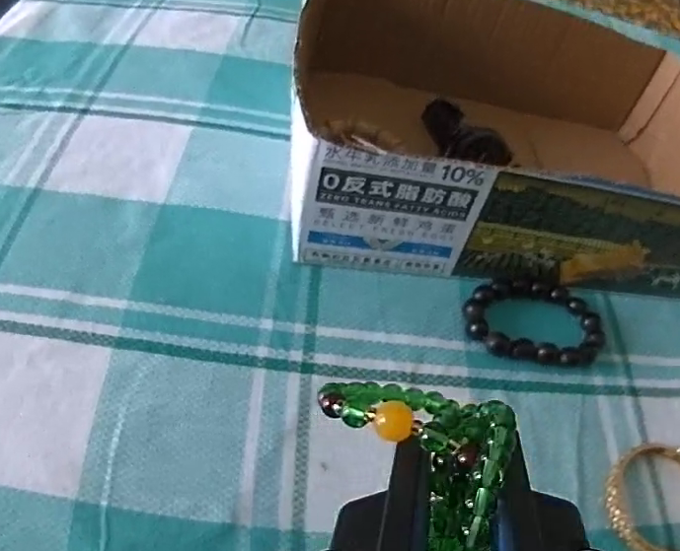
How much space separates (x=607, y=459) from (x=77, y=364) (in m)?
0.26

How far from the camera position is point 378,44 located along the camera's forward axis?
0.43 meters

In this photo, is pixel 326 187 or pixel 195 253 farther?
pixel 195 253

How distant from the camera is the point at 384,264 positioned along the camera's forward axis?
1.071ft

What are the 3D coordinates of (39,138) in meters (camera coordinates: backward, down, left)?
(-0.355, -0.087, 0.197)

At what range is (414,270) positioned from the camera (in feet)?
1.08

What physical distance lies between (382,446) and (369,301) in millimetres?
82

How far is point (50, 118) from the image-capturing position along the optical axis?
370 mm

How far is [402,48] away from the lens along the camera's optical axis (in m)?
0.43

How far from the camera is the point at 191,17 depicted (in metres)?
0.49

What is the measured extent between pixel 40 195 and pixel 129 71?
0.14 m

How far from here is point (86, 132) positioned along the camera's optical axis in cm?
36.6

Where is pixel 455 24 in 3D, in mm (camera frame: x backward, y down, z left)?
(-416, -186, -79)

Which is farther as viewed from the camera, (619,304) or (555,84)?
(555,84)

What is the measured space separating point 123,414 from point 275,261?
0.380 feet

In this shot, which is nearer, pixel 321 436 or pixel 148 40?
pixel 321 436

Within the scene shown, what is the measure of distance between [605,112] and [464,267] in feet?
0.82

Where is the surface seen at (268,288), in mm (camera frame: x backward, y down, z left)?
(-308, 6, 36)

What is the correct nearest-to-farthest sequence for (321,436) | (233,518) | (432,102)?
(233,518)
(321,436)
(432,102)

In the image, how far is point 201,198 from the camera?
13.51 inches

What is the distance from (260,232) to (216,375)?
9.4 centimetres

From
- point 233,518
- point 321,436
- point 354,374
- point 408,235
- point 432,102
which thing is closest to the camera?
point 233,518

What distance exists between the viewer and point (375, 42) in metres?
0.43
